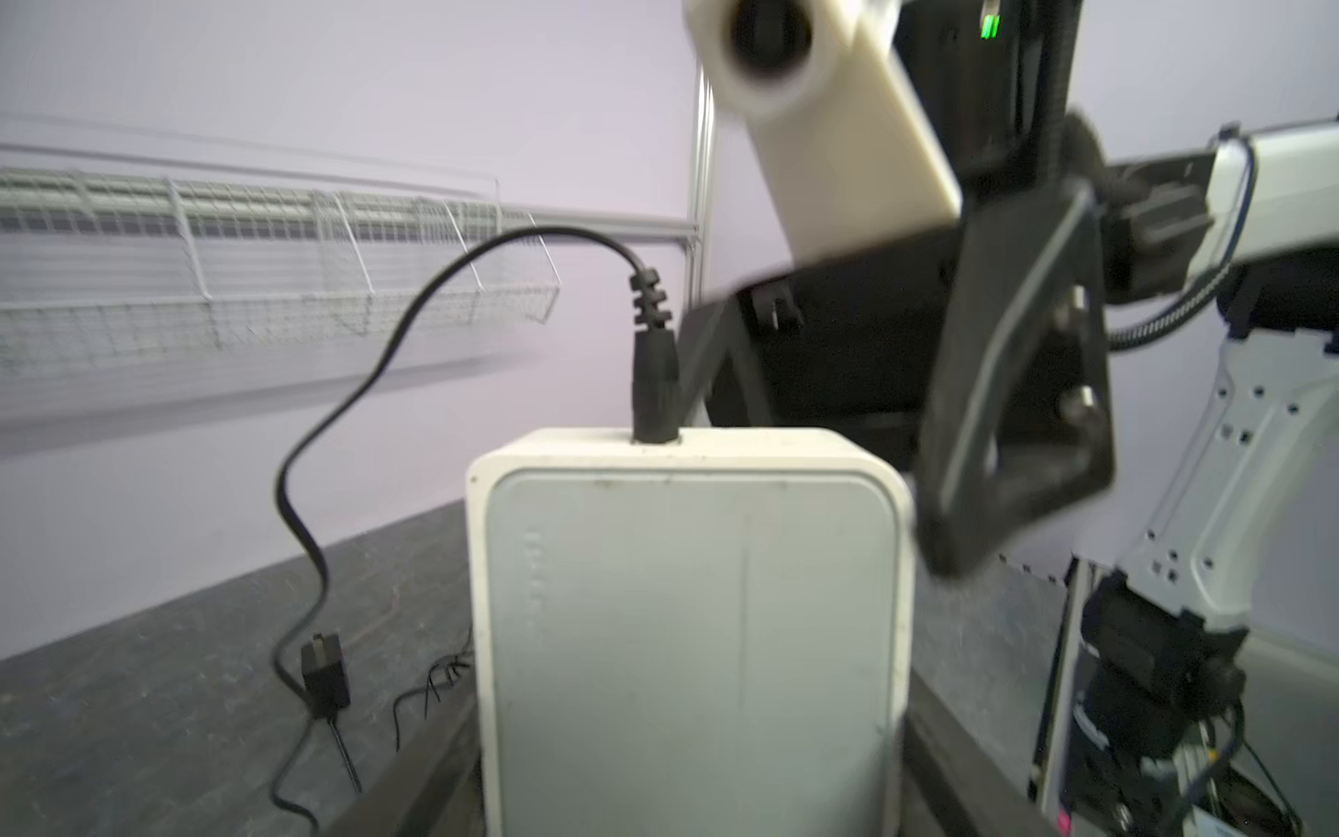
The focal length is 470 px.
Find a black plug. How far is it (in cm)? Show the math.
Position in the image: (323, 658)
Edges: (315, 635), (333, 717)
Apparent size = √((333 - 315)² + (717 - 635)²) = 84 px
Physical size ≈ 6.6 cm
Distance = focal length · physical size / apparent size = 470 · 6.6 / 84 = 36.9 cm
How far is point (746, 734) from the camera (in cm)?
7.5
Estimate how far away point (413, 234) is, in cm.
59.8
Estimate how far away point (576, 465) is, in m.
0.071
